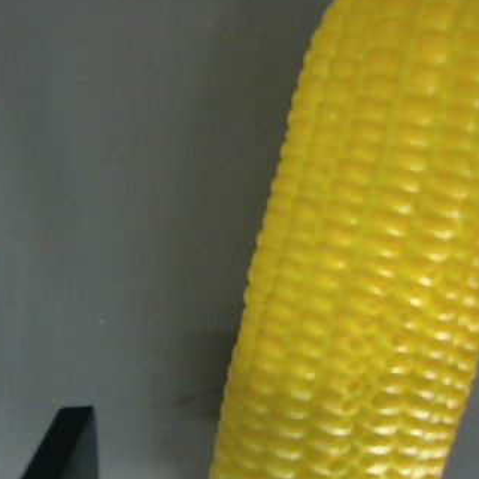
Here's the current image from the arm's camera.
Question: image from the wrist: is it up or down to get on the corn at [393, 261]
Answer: Up.

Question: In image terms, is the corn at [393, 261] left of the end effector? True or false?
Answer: False.

